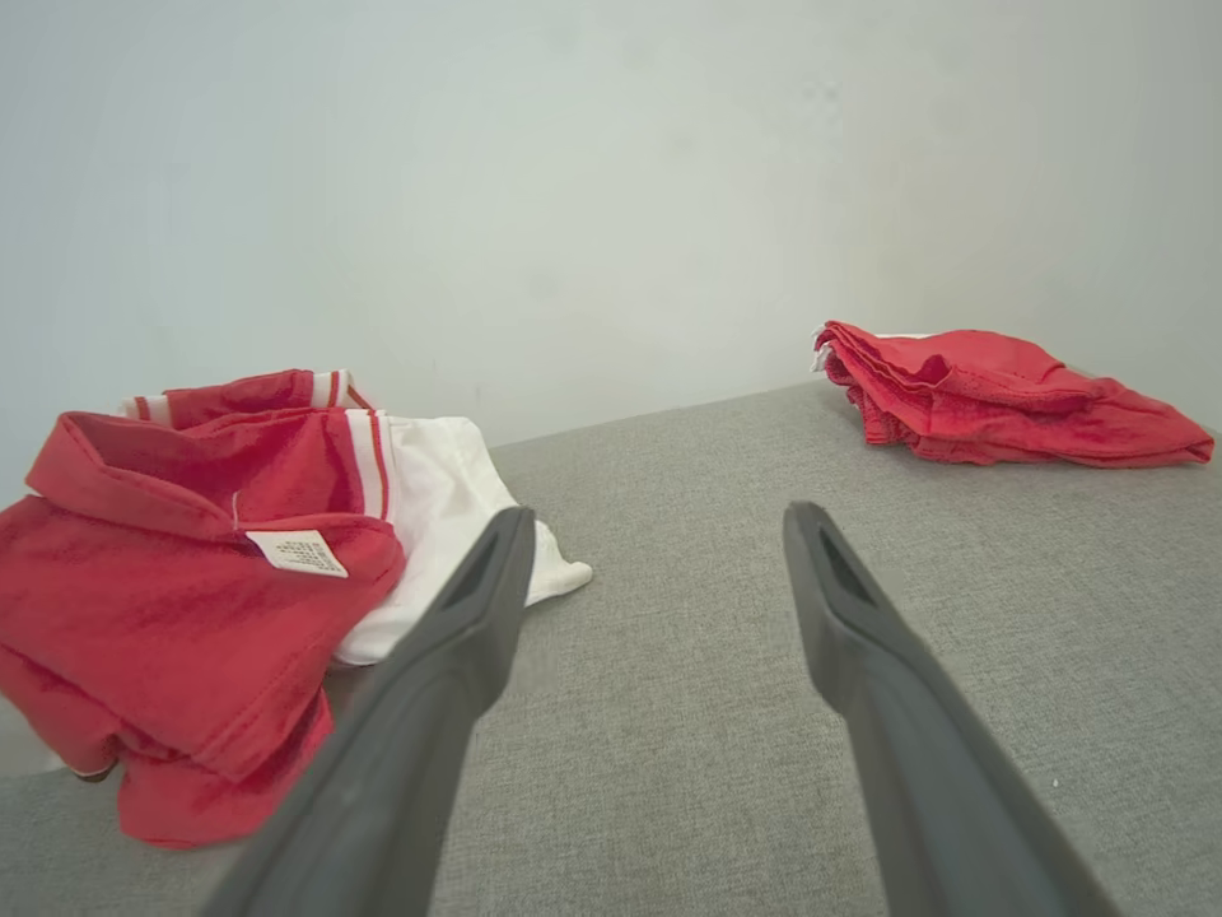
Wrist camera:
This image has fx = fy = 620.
The red garment at pixel (139,632): how wide?
0.127 m
